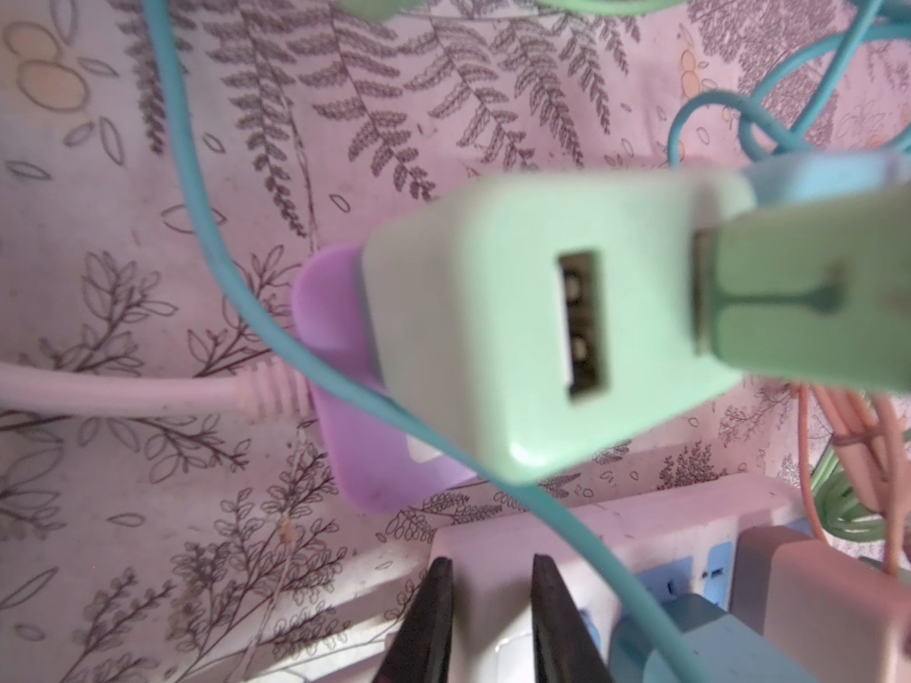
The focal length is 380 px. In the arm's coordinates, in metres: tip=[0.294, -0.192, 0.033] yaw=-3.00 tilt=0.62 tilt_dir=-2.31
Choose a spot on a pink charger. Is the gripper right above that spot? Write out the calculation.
Pink charger: at (382, 477)
Going straight down, the gripper lands at: (490, 579)
Error right in the picture ~ -0.027 m
Error up in the picture ~ 0.031 m
Picture right, in the arm's axes = (cos(yaw), sin(yaw)) = (cos(-3.00), sin(-3.00)) = (-0.990, -0.141)
Picture up, in the arm's axes = (-sin(yaw), cos(yaw)) = (0.141, -0.990)
Move = error right * picture right + error up * picture up = -0.027 * (-0.990, -0.141) + 0.031 * (0.141, -0.990) = (0.031, -0.027) m
Goal = tip + move = (0.294, -0.192) + (0.031, -0.027) = (0.325, -0.219) m
Length of the move = sqrt(0.031**2 + (-0.027)**2) = 0.041 m
Lined up (within 0.02 m)? 0.041 >= 0.02, so no
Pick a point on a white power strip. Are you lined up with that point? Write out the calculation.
White power strip: at (671, 532)
Going straight down, the gripper lands at: (490, 579)
Error right in the picture ~ 0.067 m
Error up in the picture ~ -0.005 m (as if seen from straight overhead; perspective puts the point's pixel above the landing spot)
Picture right, in the arm's axes = (cos(yaw), sin(yaw)) = (cos(-3.00), sin(-3.00)) = (-0.990, -0.141)
Picture up, in the arm's axes = (-sin(yaw), cos(yaw)) = (0.141, -0.990)
Move = error right * picture right + error up * picture up = 0.067 * (-0.990, -0.141) + (-0.005) * (0.141, -0.990) = (-0.067, -0.004) m
Goal = tip + move = (0.294, -0.192) + (-0.067, -0.004) = (0.227, -0.196) m
Length of the move = sqrt((-0.067)**2 + (-0.004)**2) = 0.067 m
Lined up (within 0.02 m)? 0.067 >= 0.02, so no
